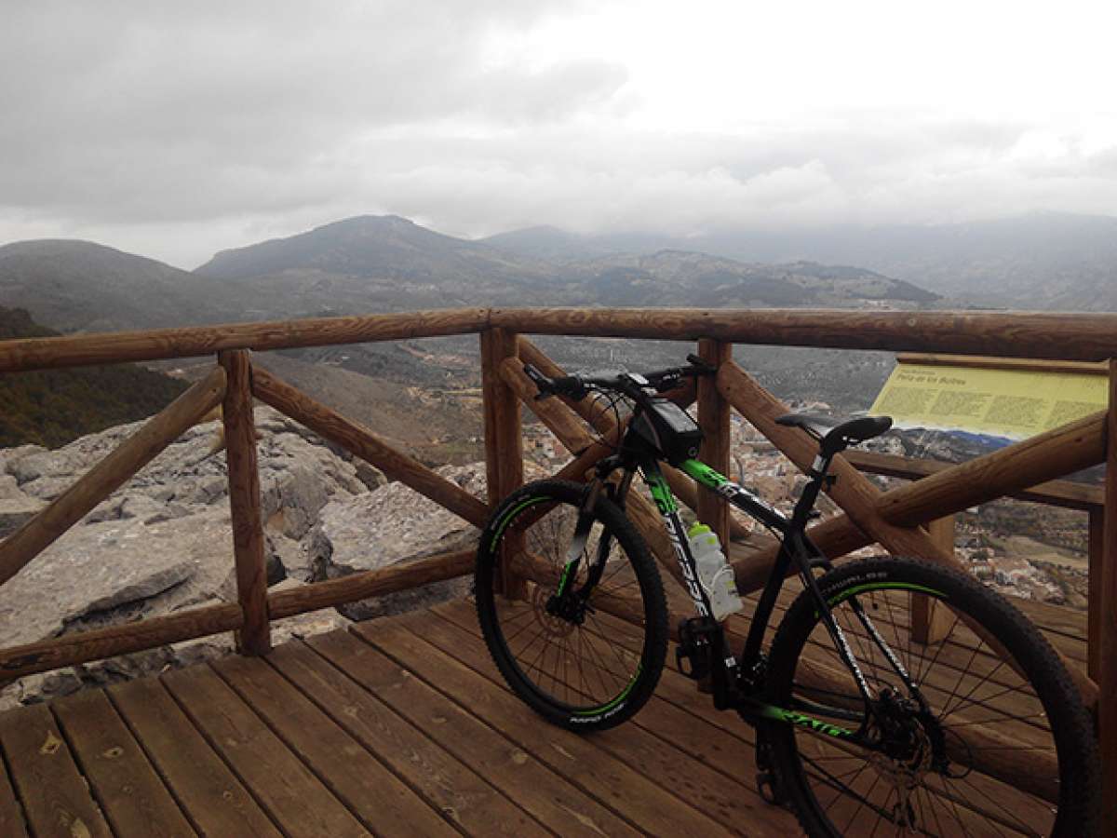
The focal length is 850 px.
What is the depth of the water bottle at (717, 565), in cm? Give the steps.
Endpoints: (695, 522), (731, 615)
True size ≈ 27.8 cm
Apparent size = √((731 - 695)² + (615 - 522)²) = 100 px
Distance = focal length · true size / apparent size = 850 · 27.8 / 100 = 236.3 cm
